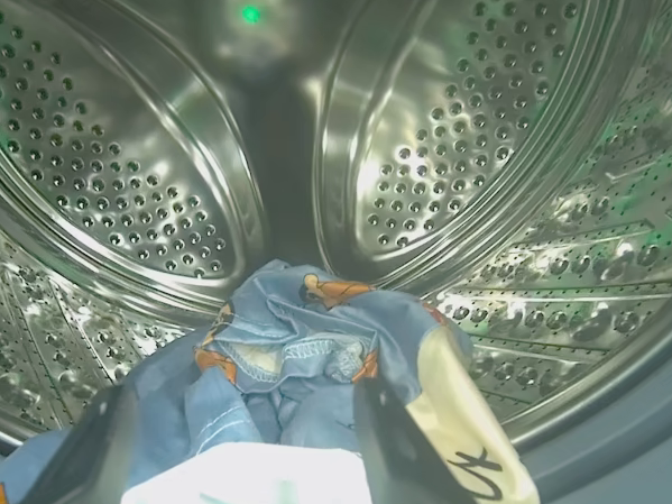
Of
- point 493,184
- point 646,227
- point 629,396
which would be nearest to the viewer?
point 629,396

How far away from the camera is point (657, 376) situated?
0.619ft

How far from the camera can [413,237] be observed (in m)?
0.476

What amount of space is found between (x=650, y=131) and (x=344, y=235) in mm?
221

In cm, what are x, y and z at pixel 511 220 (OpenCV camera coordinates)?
(13.6, -2.4, 46.1)

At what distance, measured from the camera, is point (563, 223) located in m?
0.418

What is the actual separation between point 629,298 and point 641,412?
0.576ft

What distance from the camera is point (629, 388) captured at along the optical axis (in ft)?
0.639

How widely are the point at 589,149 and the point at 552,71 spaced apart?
63 mm

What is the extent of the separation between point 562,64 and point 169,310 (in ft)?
1.169

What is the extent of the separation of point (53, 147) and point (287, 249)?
20.7cm

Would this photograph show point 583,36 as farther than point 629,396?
Yes

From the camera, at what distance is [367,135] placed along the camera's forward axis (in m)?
0.449

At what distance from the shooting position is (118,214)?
1.456 ft

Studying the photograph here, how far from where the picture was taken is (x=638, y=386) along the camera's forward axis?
0.193m

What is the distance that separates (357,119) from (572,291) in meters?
0.199

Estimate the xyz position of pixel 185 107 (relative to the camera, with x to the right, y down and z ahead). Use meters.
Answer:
(-0.119, -0.114, 0.427)

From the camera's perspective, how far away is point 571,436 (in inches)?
7.84

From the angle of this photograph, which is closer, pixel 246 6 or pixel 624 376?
pixel 624 376

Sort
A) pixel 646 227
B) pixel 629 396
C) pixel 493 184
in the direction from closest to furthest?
pixel 629 396, pixel 646 227, pixel 493 184

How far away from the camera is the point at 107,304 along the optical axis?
1.388ft

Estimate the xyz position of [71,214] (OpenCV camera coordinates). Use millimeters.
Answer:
(-219, -32, 433)
